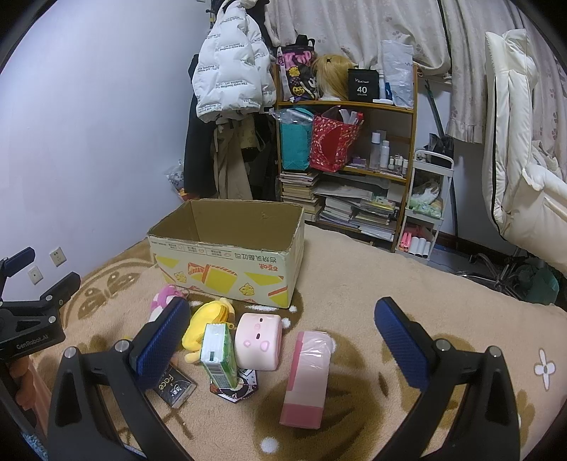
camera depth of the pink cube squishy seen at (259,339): 24 centimeters
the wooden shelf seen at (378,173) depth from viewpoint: 92 centimeters
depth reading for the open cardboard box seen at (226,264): 30 centimeters
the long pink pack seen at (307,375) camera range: 23 centimeters
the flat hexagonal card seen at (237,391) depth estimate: 22 centimeters
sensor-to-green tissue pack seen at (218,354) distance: 19 centimeters
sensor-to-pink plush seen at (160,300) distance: 29 centimeters
